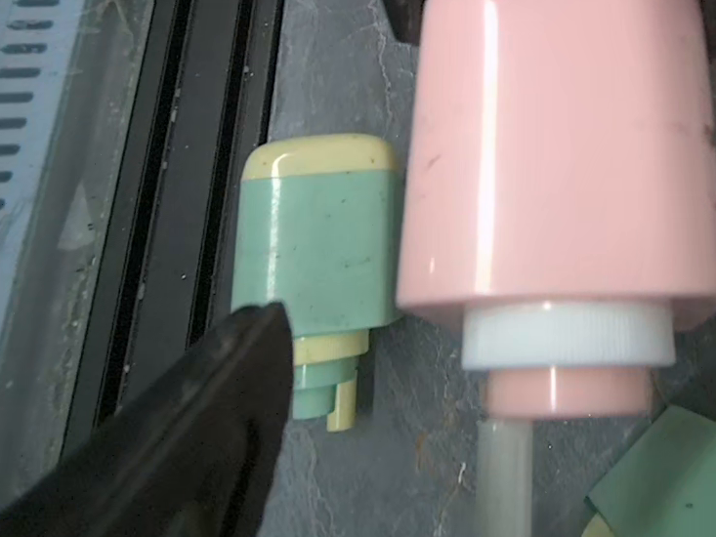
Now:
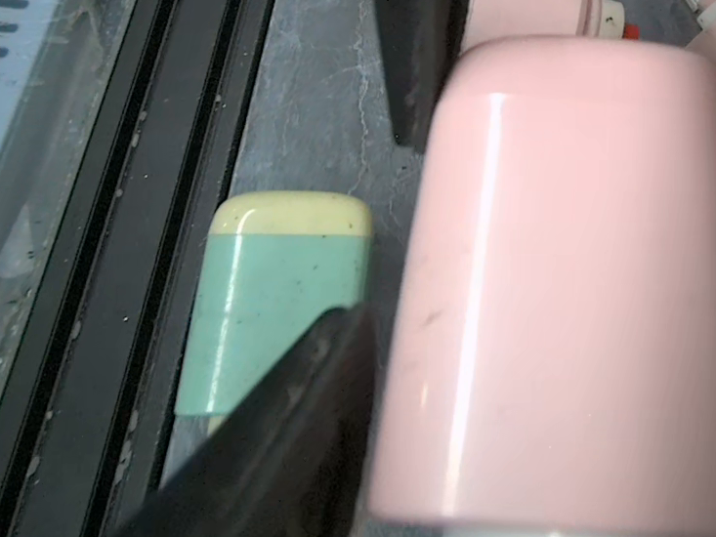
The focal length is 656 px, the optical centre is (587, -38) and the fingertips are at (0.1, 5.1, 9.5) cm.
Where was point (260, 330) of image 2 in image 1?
[298, 261]
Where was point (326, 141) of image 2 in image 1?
[352, 96]
